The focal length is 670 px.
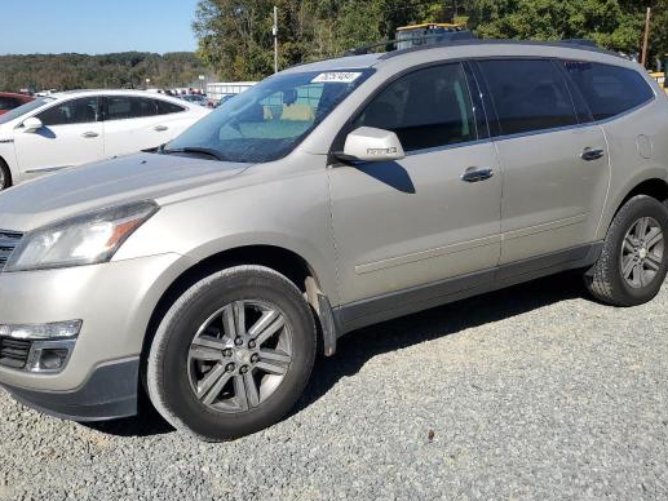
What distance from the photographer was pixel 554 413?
331 cm

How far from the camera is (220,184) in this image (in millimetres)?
3101

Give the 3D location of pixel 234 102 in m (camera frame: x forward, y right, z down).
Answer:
(4.43, -0.66, -0.98)

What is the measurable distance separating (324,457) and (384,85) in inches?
75.3

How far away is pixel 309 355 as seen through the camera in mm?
3279

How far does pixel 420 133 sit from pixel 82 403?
7.08 ft

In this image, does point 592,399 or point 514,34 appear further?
point 514,34

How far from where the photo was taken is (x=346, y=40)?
227 ft

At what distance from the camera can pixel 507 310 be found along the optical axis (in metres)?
4.84

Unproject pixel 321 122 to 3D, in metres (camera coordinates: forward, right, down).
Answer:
(3.42, -0.07, -0.66)

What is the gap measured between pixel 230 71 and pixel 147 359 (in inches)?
2824

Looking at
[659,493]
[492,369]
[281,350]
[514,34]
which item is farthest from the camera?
[514,34]

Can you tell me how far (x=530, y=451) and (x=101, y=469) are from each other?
6.18 feet

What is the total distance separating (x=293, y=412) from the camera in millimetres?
3408

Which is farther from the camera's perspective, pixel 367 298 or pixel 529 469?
pixel 367 298

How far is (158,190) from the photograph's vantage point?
9.99ft

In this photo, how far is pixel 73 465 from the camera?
2983 millimetres

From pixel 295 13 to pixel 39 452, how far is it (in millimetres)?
75094

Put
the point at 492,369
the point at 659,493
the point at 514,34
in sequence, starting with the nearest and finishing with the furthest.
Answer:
1. the point at 659,493
2. the point at 492,369
3. the point at 514,34

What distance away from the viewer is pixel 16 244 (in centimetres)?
291

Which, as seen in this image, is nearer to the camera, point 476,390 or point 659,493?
point 659,493

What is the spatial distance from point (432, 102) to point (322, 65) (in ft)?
2.84

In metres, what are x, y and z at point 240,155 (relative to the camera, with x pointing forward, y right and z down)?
(3.52, -0.49, -0.50)
